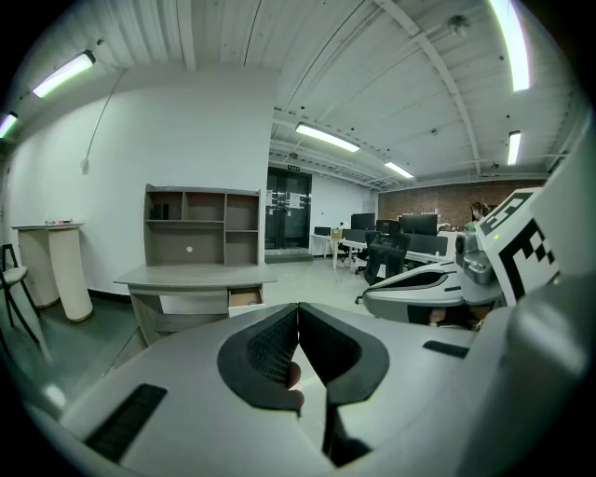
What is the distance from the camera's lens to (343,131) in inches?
88.58

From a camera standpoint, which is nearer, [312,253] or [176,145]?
[176,145]

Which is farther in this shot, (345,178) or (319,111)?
(345,178)

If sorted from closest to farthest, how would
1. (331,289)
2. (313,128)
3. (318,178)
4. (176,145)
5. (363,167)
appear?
(176,145), (313,128), (331,289), (363,167), (318,178)

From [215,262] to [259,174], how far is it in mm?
813

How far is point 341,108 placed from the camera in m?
1.652

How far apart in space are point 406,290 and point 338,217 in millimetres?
4700

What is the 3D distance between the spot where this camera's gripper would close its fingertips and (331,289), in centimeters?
230.0

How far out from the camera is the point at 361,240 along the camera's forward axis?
2.501 meters

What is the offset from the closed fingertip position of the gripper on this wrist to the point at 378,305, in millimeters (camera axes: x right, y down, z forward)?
(74, 15, 9)

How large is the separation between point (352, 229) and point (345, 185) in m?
2.542

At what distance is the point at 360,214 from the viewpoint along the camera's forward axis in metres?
2.640

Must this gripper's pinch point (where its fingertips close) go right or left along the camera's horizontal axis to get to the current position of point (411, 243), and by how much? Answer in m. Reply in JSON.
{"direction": "right", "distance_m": 1.603}

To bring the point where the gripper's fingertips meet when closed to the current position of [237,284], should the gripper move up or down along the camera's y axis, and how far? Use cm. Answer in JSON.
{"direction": "down", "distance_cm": 20.7}

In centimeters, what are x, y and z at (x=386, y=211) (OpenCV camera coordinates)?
(355.7, -100.5, 495.8)

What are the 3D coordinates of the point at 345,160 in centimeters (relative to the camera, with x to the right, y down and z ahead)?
(125.0, -192.9, 322.0)

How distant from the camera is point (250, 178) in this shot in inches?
43.14

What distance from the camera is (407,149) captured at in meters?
2.349

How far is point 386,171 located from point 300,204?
9.507 feet

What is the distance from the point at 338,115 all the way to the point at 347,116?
15.5cm

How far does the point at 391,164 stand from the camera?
259.5 cm

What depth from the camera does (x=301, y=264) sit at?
3600mm

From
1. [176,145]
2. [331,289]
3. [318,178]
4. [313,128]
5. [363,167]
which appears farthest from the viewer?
[318,178]

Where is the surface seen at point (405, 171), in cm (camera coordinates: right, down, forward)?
(272.4, -160.6, 279.6)

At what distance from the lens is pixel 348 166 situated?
134.75 inches

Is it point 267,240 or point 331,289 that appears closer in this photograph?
point 331,289

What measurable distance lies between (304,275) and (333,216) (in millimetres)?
2477
